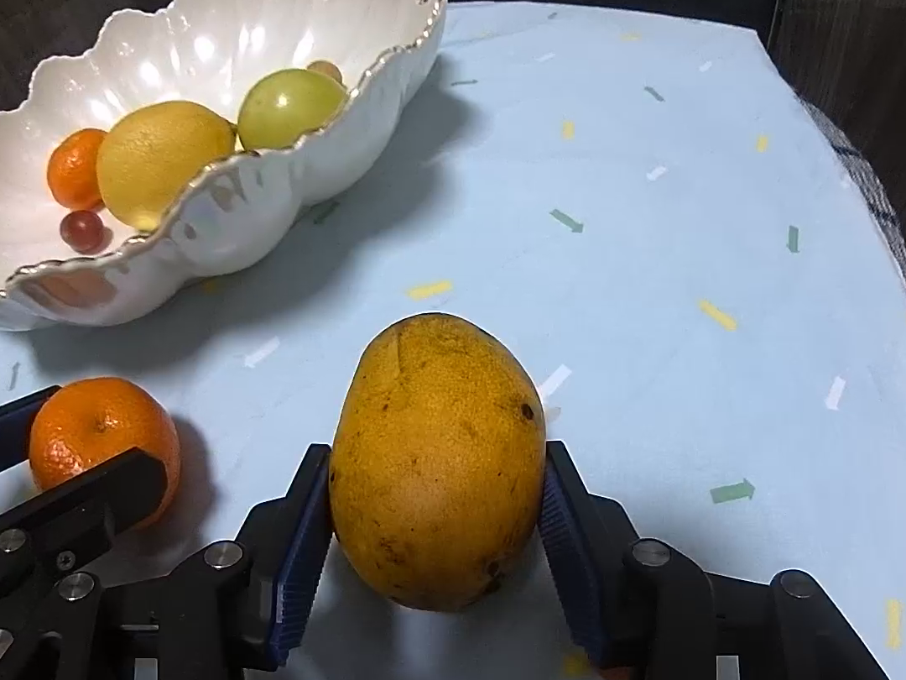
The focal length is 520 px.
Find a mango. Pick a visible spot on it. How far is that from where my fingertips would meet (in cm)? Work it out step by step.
Where the fingertips would meet: pixel (438, 461), depth ≈ 12.9 cm
Mango: pixel (438, 439), depth ≈ 9.8 cm
Ahead = object depth − fingertip depth = 9.8 − 12.9 = -3.1 cm
Right of the fingertips ≈ 0.0 cm
Down from the fingertips ≈ -1.3 cm
Total distance = √(ahead² + right² + down²) = √((-3.1)² + 0.0² + (-1.3)²) = 3.4 cm
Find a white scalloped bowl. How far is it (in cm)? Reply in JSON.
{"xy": [0, 265], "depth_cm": 18.3}
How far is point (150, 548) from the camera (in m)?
0.130
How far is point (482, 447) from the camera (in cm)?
9.7
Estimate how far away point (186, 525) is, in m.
0.135
